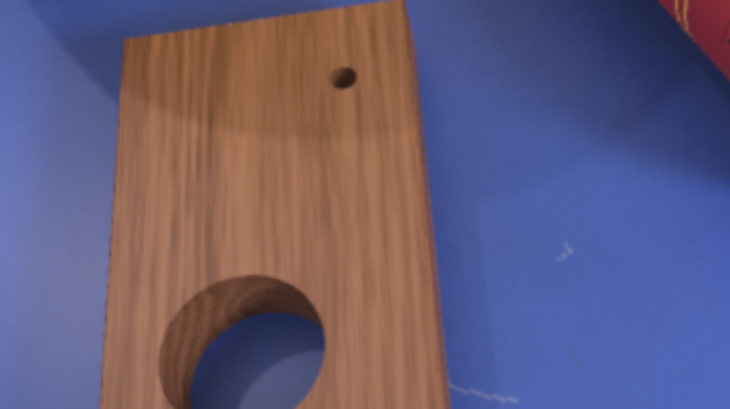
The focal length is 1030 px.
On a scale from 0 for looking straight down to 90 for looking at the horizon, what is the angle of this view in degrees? 32°
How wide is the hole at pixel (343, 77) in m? 0.005 m
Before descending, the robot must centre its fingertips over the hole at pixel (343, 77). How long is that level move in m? 0.103 m
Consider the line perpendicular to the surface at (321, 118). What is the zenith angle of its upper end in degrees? 0°
